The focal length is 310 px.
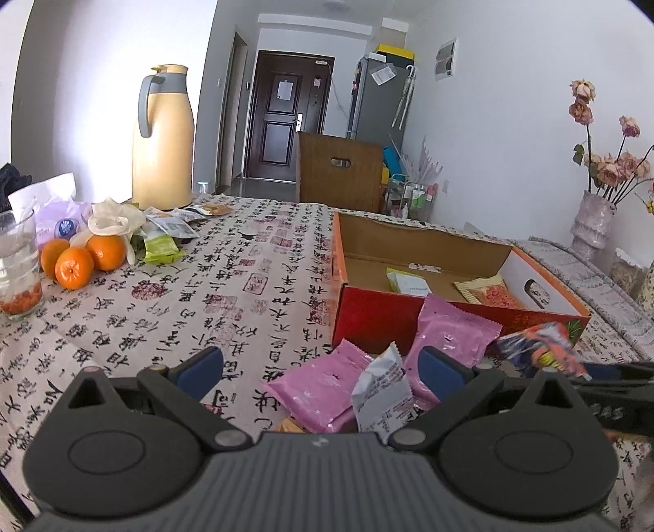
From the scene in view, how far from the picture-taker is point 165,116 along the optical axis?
479 mm

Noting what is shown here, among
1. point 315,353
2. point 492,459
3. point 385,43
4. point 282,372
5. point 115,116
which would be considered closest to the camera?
point 492,459

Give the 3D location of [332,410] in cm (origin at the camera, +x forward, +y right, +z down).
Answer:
(19.0, 0.7, 9.1)

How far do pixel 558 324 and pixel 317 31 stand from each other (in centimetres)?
491.9

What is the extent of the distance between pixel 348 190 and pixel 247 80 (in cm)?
357.6

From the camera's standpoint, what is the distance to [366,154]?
1.24 meters

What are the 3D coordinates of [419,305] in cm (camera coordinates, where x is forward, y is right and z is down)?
(25.0, 8.3, 2.6)

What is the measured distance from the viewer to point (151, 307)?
286 mm

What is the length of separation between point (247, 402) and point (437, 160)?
2.27 meters

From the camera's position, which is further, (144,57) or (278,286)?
(144,57)

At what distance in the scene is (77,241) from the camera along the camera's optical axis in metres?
0.29

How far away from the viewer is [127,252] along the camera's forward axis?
34.3 centimetres

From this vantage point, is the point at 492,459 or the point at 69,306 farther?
the point at 69,306

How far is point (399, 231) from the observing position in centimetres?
45.5

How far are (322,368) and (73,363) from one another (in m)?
0.22

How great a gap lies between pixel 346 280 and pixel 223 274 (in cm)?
18.6

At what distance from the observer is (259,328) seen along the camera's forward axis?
0.29 meters

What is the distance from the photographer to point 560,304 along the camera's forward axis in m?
0.32

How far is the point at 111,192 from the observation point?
2.44m

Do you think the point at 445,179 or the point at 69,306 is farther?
the point at 445,179

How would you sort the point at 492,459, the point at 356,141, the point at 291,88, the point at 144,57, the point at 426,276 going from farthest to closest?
the point at 291,88, the point at 144,57, the point at 356,141, the point at 426,276, the point at 492,459

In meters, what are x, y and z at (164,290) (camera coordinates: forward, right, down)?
(0.316, -0.178, 0.019)

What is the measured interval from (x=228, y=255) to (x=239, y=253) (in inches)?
0.78
